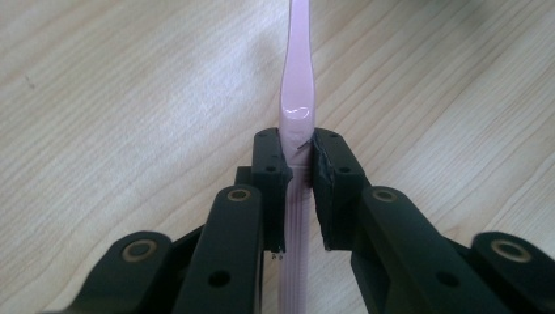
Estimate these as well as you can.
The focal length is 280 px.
How far does the slim pink plastic toothbrush at [297, 84] lie from the point of view of this shot?
(A) 0.097 metres
(B) 0.053 metres
=> (A) 0.097 metres
I need the actual distance from the slim pink plastic toothbrush at [297, 84] to the point at [202, 22], not the on-screen one.
(A) 0.082 metres
(B) 0.181 metres
=> (A) 0.082 metres
Give the depth of the point at [470, 236] relative to the camera.
(A) 0.102 metres
(B) 0.062 metres
(C) 0.168 metres
=> (C) 0.168 metres
does the camera sit more than 0.3 metres from the point at [59, 274]
(A) No
(B) Yes
=> (A) No
